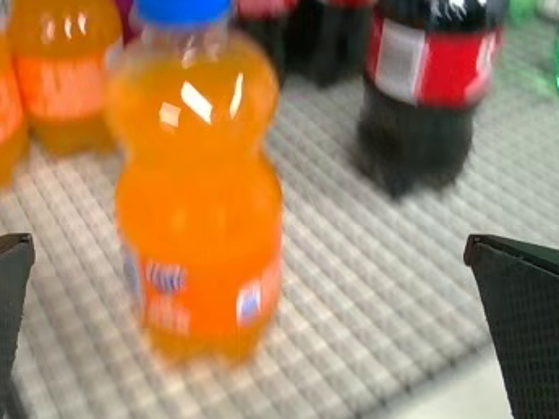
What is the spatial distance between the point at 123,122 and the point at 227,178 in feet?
0.125

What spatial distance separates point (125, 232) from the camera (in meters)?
0.225

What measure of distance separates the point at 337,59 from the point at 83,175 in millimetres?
180

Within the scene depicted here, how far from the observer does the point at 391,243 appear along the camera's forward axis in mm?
328

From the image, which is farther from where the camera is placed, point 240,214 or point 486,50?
point 486,50

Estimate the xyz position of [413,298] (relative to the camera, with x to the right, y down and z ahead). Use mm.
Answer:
(60, 40, 301)

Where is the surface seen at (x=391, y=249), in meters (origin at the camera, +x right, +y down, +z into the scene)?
(0.054, 0.020, 0.324)

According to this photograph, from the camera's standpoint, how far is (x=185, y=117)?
0.623ft

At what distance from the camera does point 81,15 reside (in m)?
0.313

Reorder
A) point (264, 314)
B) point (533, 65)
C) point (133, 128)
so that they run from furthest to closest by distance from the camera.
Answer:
point (533, 65) > point (264, 314) > point (133, 128)

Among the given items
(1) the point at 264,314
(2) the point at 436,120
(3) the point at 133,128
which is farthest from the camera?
(2) the point at 436,120

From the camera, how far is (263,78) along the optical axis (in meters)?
0.206

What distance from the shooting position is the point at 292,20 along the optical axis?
0.407 metres

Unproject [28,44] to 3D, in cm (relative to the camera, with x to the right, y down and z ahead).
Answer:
(-12.8, -8.5, 31.3)

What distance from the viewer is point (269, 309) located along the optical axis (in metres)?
0.259

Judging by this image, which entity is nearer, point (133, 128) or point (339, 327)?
point (133, 128)

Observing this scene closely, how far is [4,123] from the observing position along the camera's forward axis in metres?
0.318

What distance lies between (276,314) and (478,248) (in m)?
0.188

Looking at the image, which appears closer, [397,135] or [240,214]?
[240,214]

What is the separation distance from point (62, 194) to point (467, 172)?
0.226 metres

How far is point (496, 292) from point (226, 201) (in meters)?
0.122

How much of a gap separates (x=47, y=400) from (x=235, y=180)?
0.388ft

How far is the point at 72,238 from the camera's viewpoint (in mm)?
311
